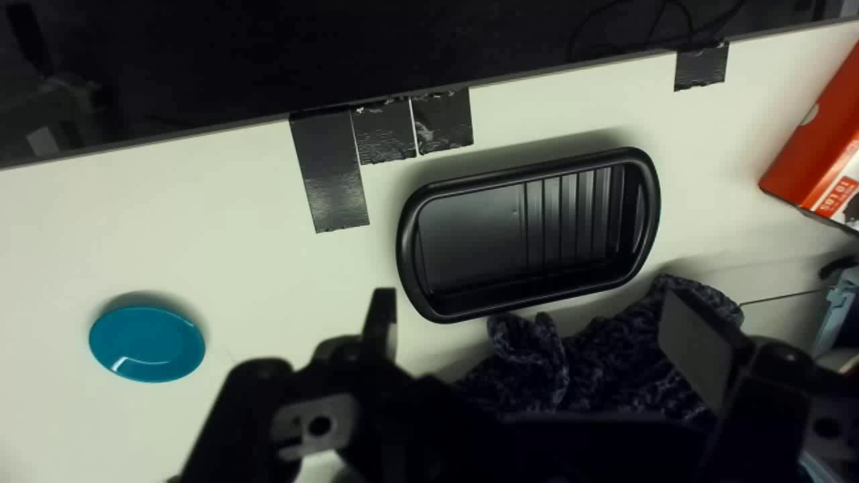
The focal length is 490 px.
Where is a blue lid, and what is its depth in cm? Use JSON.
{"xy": [147, 343], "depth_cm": 47.1}
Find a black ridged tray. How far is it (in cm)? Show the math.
Location: (530, 235)
Opposite edges: (396, 261), (659, 213)
Apparent span = √((659 - 396)² + (261 - 213)²) = 267 px
Real span ≈ 25.9 cm
Depth = focal length · real span / apparent span = 490 · 25.9 / 267 = 47.5 cm
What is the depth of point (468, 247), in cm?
48.5
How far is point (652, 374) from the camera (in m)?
0.490
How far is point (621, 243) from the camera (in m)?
0.507
